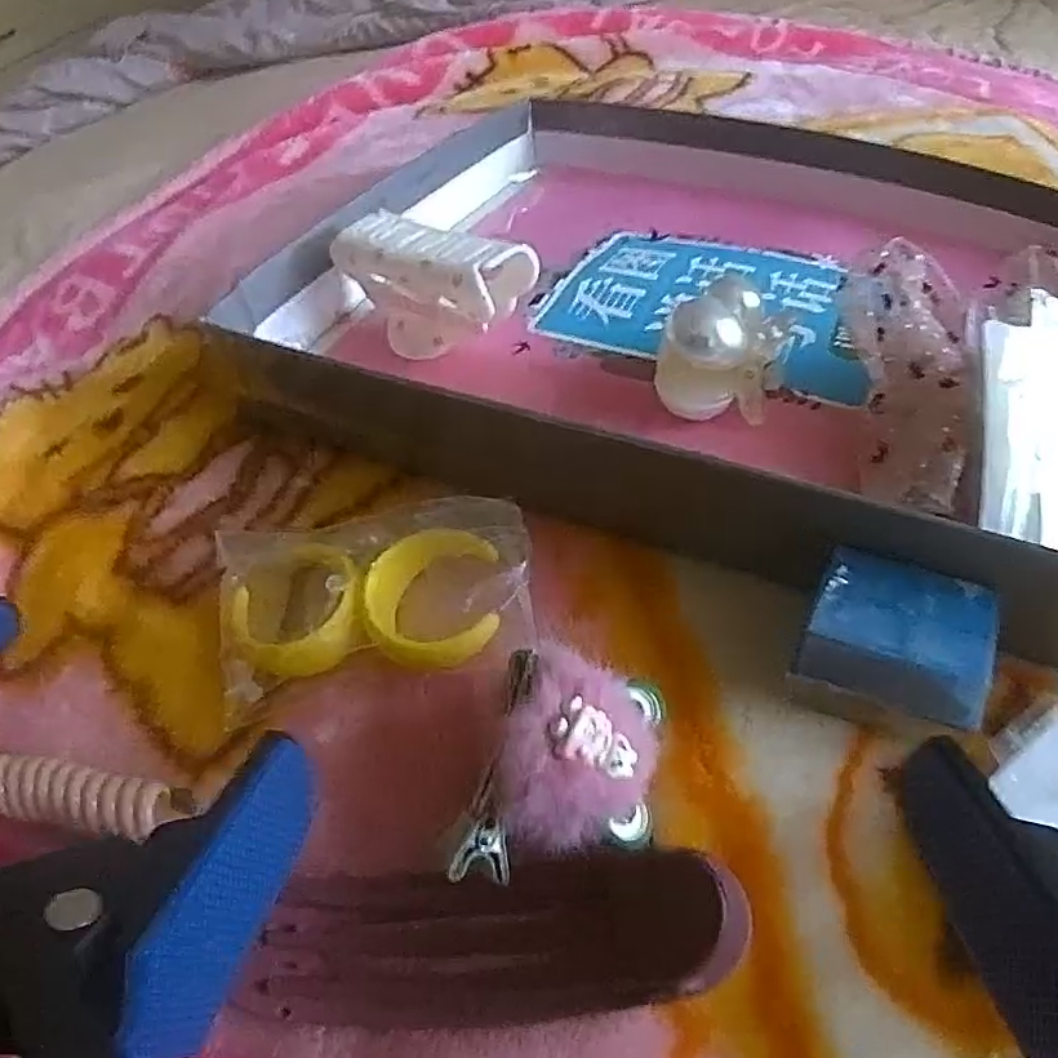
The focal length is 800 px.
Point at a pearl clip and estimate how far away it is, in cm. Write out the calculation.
Position in the image: (714, 350)
Opposite edges: (663, 331), (768, 361)
Size in pixels = √((768 − 663)² + (361 − 331)²) = 109 px
True size ≈ 3.0 cm
Depth = focal length × true size / size in pixels = 800 × 3.0 / 109 = 22.0 cm
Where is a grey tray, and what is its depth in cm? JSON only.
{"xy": [720, 511], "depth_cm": 18.2}
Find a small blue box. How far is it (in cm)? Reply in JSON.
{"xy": [894, 634], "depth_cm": 15.5}
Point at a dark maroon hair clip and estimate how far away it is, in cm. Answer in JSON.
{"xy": [488, 937], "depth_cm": 13.6}
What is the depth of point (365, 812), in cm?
16.3
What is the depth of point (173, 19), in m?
0.792
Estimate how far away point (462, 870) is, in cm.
13.6
